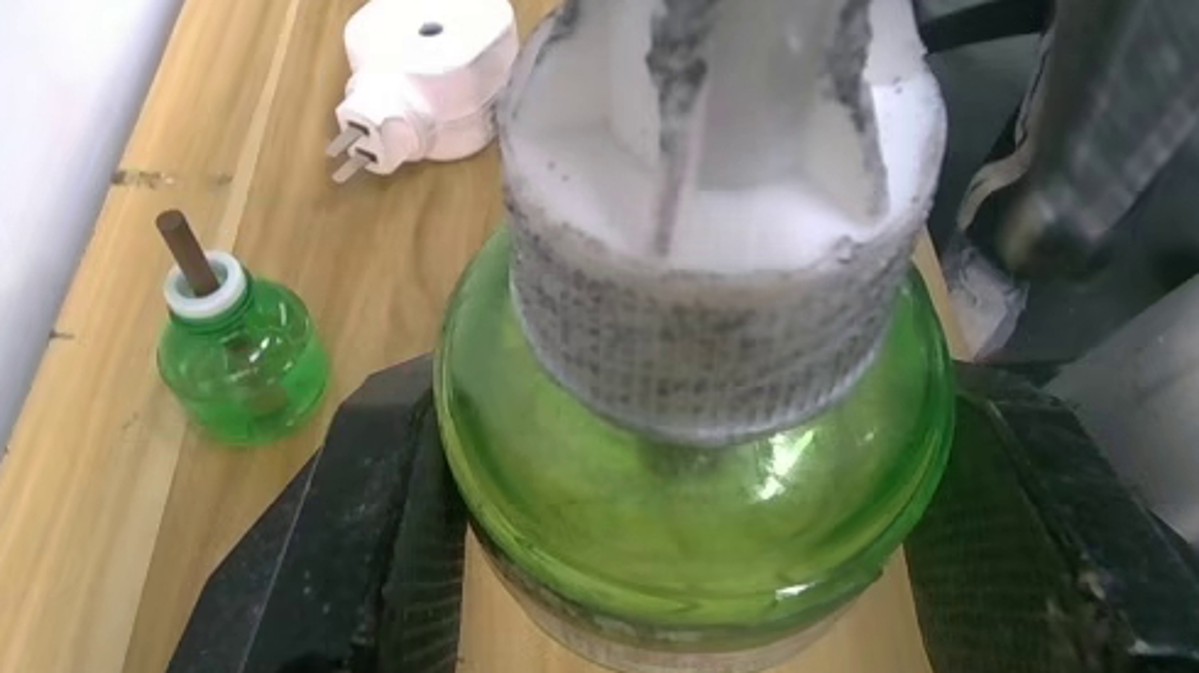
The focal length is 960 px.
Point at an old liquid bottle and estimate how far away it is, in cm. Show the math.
Position in the image: (245, 353)
Edges: (165, 327), (314, 330)
Size in pixels = sqrt((314 - 165)^2 + (330 - 327)^2) = 149 px
Real size: about 3.9 cm
Distance = focal length * real size / size in pixels = 960 * 3.9 / 149 = 25.1 cm
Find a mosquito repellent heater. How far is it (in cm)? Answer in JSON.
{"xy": [424, 72], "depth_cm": 32.8}
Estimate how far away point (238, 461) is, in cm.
28.6
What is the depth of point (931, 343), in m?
0.072
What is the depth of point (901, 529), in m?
0.070
